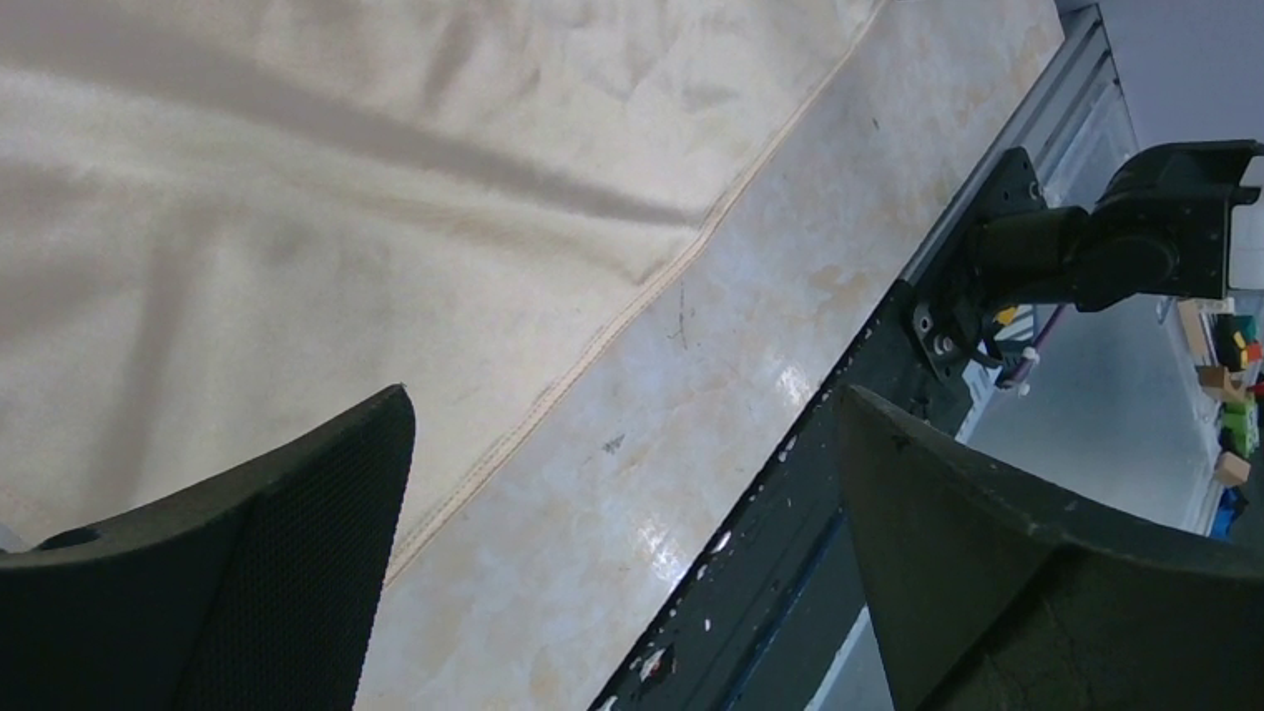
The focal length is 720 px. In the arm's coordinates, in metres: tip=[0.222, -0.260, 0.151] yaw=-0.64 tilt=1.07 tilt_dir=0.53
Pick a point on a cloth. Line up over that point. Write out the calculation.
Cloth: at (329, 153)
Going straight down, the gripper lands at: (402, 385)
Error right in the picture ≈ -0.028 m
Error up in the picture ≈ 0.080 m
Picture right, in the arm's axes = (cos(yaw), sin(yaw)) = (cos(-0.64), sin(-0.64)) = (0.802, -0.597)
Picture up, in the arm's axes = (-sin(yaw), cos(yaw)) = (0.597, 0.802)
Move = error right × picture right + error up × picture up = -0.028 × (0.802, -0.597) + 0.080 × (0.597, 0.802) = (0.025, 0.081) m
Target = tip + move = (0.222, -0.260) + (0.025, 0.081) = (0.247, -0.179) m
Length of the move = √(0.025² + 0.081²) = 0.085 m
Lined up before the move (within 0.02 m)? 0.085 ≥ 0.02, so no
